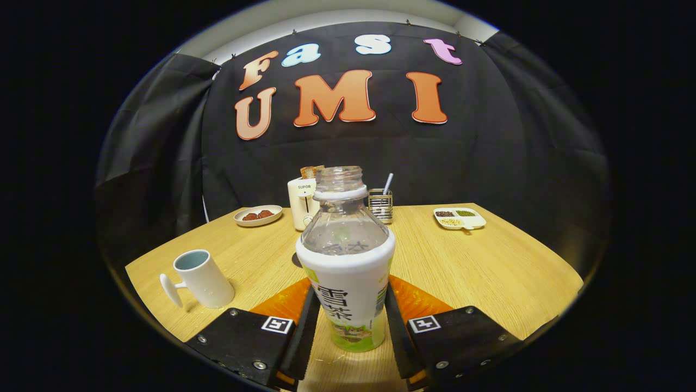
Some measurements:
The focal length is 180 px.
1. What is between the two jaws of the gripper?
A plastic bottle
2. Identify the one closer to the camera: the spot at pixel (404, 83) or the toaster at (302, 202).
toaster at (302, 202)
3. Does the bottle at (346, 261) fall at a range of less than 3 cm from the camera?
No
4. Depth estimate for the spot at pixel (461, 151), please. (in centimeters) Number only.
58.9
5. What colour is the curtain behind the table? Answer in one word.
Black
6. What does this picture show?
A fisheye view from a gripper shows a bottle between its jaws at a table with a mug, a toaster and plates of food, in front of a dark curtain with colourful letters.
